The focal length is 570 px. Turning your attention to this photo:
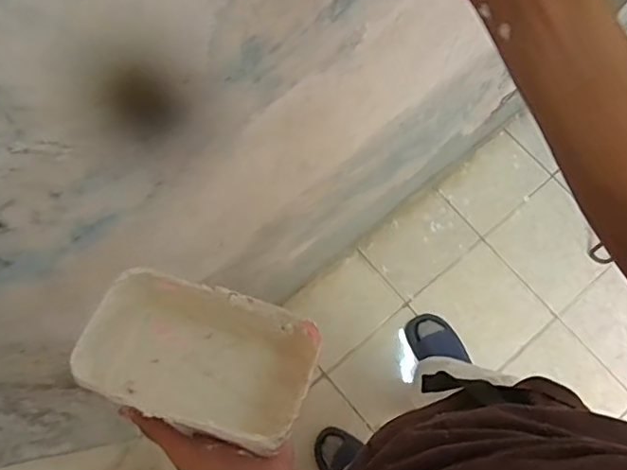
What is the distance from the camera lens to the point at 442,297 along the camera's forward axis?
1.59 m

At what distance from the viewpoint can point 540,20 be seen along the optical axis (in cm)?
31.9

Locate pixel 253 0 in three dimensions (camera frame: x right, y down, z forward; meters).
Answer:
(-0.050, -0.195, 0.474)

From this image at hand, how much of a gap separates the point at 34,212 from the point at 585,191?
0.45 meters

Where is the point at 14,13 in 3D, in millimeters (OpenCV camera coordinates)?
(-177, -131, 339)

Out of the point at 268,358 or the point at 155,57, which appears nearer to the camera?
the point at 155,57

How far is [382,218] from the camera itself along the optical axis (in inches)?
64.32

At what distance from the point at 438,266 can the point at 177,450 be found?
125.9cm

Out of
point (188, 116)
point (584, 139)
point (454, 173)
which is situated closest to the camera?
point (584, 139)

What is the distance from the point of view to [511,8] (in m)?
0.32

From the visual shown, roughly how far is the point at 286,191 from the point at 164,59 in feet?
1.48

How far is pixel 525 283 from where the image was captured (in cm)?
161.1

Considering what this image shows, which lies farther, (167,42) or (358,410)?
(358,410)

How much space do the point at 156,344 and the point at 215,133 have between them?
0.23 metres

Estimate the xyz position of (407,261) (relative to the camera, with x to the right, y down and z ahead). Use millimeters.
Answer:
(270, 76, 1618)

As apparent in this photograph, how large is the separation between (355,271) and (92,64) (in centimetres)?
124.8

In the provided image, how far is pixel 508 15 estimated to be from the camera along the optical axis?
325 millimetres

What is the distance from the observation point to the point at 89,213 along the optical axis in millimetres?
568

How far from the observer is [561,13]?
1.029 feet

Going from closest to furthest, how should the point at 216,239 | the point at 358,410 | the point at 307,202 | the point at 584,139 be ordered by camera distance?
the point at 584,139
the point at 216,239
the point at 307,202
the point at 358,410

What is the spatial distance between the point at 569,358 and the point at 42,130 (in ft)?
5.01

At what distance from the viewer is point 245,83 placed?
56.9 centimetres

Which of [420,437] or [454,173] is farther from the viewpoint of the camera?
[454,173]
